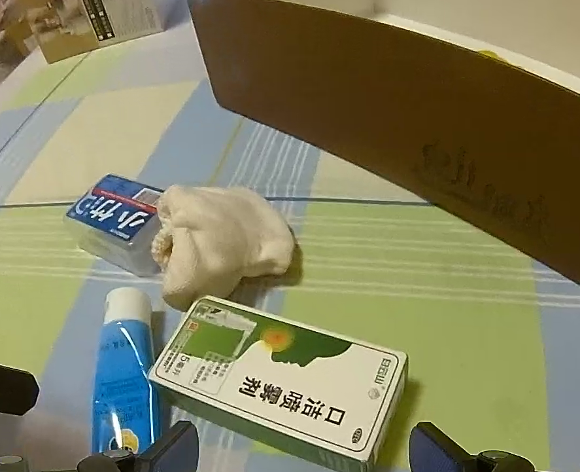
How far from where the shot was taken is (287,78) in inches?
13.42

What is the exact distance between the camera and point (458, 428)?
0.214 m

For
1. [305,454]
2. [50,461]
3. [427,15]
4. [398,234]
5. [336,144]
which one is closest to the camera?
[305,454]

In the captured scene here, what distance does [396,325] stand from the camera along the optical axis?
26.0cm

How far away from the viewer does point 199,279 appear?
250mm

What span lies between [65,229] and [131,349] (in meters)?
0.163

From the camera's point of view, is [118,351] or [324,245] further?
[324,245]

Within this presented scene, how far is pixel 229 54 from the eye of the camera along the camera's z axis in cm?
36.8

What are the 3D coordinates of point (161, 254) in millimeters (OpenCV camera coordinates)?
(-73, 9, 274)

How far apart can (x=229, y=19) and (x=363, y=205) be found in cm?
17.0

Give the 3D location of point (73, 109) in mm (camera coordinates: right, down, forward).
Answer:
(-240, -148, 500)

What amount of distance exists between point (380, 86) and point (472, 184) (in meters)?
0.079

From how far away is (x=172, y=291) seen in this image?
0.813ft

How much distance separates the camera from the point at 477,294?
0.868 feet

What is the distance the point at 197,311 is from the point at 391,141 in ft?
0.529

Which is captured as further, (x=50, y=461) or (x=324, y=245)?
(x=324, y=245)

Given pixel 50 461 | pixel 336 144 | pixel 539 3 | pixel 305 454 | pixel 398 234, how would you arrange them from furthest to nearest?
1. pixel 539 3
2. pixel 336 144
3. pixel 398 234
4. pixel 50 461
5. pixel 305 454

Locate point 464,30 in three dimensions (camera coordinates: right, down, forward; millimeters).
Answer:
(180, -224, 465)

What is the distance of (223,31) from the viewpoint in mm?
354

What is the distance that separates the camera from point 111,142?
17.13 inches

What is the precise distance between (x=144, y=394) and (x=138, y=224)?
4.52 inches

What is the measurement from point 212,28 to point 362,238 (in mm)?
206

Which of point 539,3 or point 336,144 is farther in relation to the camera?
point 539,3
